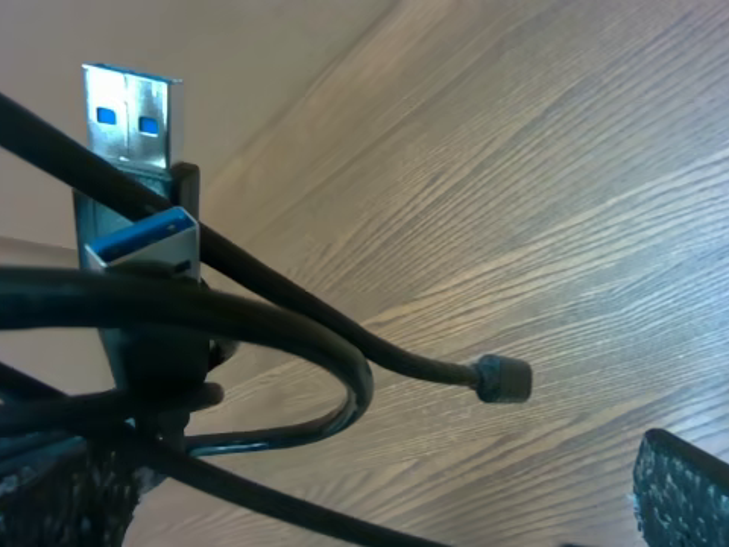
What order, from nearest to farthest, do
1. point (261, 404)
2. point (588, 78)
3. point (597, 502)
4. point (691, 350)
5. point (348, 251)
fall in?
1. point (691, 350)
2. point (597, 502)
3. point (588, 78)
4. point (348, 251)
5. point (261, 404)

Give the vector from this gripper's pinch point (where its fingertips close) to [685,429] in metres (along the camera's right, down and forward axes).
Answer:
(0.236, 0.083, 0.259)

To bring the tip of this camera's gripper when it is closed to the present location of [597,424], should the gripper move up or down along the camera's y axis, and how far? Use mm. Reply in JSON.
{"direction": "down", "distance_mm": 92}

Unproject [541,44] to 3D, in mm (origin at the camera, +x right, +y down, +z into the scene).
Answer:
(179, -231, 482)

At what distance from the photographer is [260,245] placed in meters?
0.760

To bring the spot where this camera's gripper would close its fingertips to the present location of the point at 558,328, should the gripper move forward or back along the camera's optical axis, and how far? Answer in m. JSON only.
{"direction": "forward", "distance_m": 0.337}

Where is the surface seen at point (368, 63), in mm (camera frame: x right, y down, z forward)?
(6, -280, 654)

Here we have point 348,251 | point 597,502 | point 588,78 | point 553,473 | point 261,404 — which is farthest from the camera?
point 261,404

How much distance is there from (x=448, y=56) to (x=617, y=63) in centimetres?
19.8

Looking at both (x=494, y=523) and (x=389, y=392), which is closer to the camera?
(x=494, y=523)

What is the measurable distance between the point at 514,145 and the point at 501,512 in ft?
1.159

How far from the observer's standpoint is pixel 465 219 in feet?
1.689

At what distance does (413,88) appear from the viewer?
0.591 metres

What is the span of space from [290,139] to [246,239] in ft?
0.559

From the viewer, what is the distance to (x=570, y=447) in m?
0.410

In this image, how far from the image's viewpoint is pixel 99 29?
612 mm

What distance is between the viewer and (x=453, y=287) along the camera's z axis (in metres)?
0.513

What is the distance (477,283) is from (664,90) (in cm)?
23.6

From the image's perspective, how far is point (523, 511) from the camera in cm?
43.0

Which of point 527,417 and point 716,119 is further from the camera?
point 527,417

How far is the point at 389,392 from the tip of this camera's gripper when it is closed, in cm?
46.8

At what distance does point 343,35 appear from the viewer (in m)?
0.675

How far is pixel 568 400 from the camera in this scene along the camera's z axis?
0.416 metres

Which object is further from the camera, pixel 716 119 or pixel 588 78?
pixel 588 78

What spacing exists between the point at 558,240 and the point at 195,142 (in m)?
0.615

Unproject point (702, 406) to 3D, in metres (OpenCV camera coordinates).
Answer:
(0.252, 0.099, 0.348)

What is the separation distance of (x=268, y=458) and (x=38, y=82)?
1.907 ft
